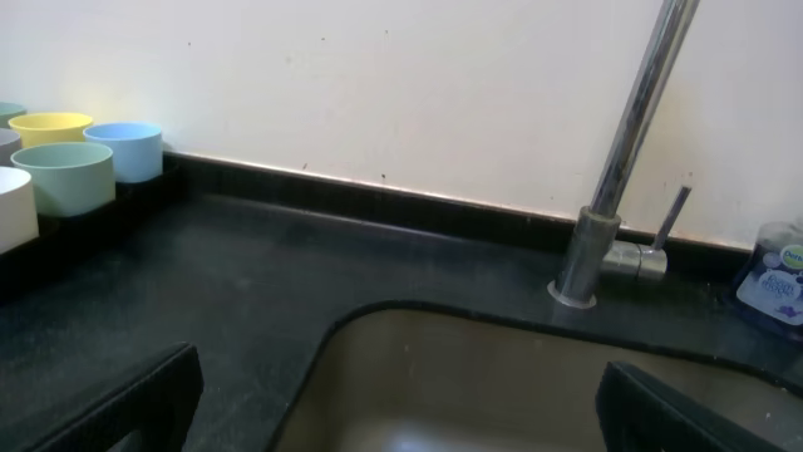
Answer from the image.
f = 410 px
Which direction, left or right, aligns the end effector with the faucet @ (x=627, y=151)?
Hmm, right.
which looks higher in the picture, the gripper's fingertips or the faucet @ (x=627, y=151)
The faucet @ (x=627, y=151) is higher in the picture.
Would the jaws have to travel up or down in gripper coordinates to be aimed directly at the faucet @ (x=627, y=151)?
Go down.
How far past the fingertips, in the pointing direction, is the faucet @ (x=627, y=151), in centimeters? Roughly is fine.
26 cm forward.
